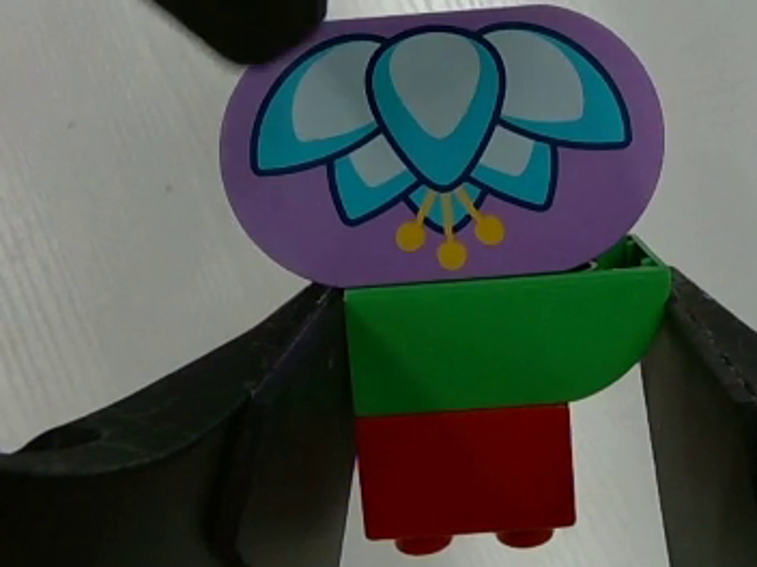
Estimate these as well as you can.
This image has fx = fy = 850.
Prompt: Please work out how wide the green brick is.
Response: 1.9 centimetres.

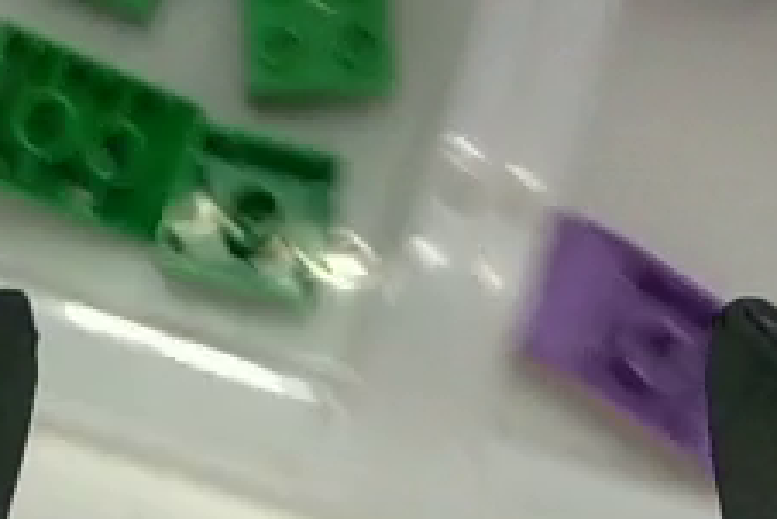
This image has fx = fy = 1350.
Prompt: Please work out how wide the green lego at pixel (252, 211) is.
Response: 3.2 centimetres.

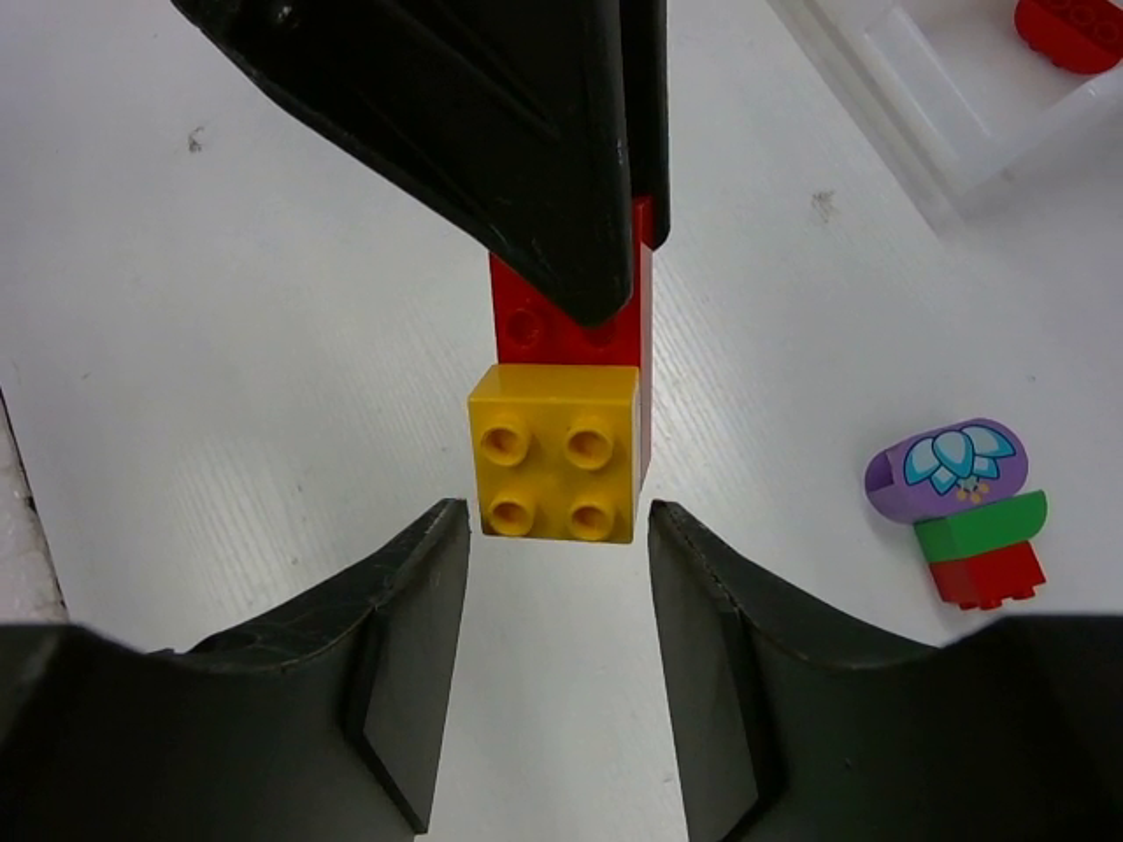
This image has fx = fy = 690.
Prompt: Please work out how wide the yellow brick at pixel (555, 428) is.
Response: 3.0 centimetres.

